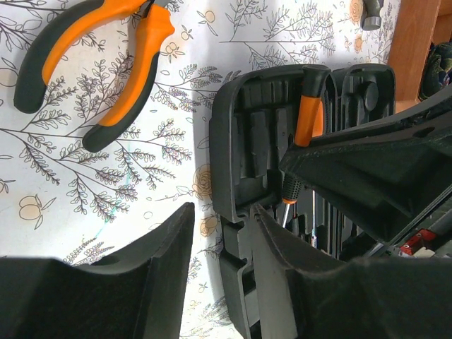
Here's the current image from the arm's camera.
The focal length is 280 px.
the orange-handled pliers at (138, 75) offset from the gripper tips along pointing direction: 0.062m
depth to the orange-and-black screwdriver at (307, 120): 0.169m
the orange-handled pliers at (138, 75) left or right of hand: Left
the orange-and-black screwdriver at (307, 120) L/R of the jaws: Right
